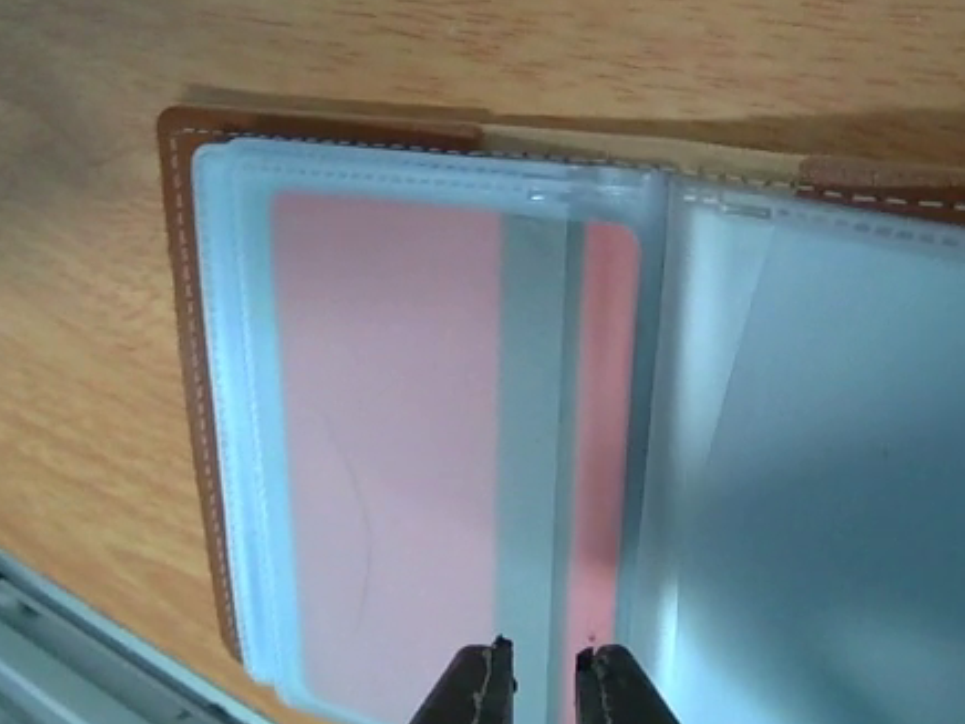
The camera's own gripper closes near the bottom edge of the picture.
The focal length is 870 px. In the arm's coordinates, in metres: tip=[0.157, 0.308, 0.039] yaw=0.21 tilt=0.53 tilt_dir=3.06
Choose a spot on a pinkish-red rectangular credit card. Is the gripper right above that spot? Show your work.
Pinkish-red rectangular credit card: pixel (390, 457)
Spot straight below the gripper: (625, 600)
Gap right in the image: about -0.036 m
Gap up in the image: about 0.014 m
Image right, in the arm's axes = (cos(yaw), sin(yaw)) = (cos(0.21), sin(0.21)) = (0.978, 0.208)
Image up, in the arm's axes = (-sin(yaw), cos(yaw)) = (-0.208, 0.978)
Move = gap right * image right + gap up * image up = -0.036 * (0.978, 0.208) + 0.014 * (-0.208, 0.978) = (-0.038, 0.006) m
Target = tip + move = (0.157, 0.308) + (-0.038, 0.006) = (0.119, 0.314) m
Length of the move = sqrt((-0.038)^2 + 0.006^2) = 0.038 m
Lined up (within 0.02 m)? 0.038 >= 0.02, so no
